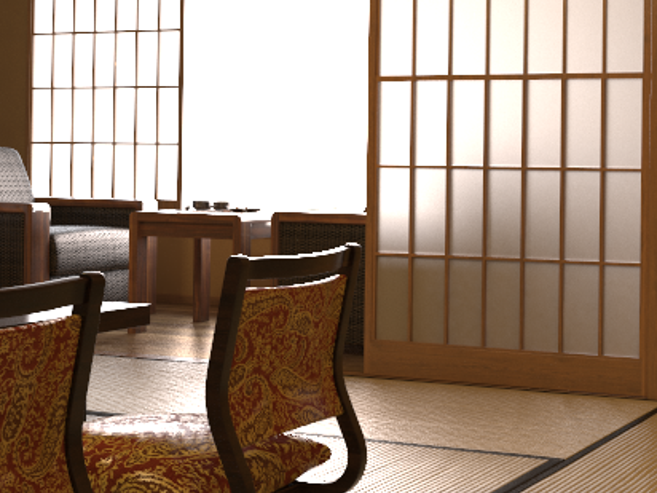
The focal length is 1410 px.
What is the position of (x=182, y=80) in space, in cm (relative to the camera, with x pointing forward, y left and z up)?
(713, 73, 83)

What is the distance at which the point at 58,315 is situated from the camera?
3370mm

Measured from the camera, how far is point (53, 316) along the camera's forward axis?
3336mm

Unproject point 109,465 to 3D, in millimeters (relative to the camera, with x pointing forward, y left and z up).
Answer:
(2791, 414, -414)

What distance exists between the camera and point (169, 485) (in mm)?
2709

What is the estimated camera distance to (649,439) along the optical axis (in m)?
3.70

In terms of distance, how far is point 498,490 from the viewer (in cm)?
314

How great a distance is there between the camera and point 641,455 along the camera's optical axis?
3498 mm

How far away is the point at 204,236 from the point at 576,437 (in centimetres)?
241

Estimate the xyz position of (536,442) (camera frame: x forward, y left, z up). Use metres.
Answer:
(3.66, -0.54, -0.51)

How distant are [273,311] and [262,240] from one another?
420 centimetres

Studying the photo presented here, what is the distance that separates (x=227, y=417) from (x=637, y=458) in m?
1.25

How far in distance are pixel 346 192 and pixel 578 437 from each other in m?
9.95

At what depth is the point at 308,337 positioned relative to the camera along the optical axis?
2.89 meters

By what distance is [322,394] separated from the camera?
2974 mm

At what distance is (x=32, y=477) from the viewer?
7.17ft
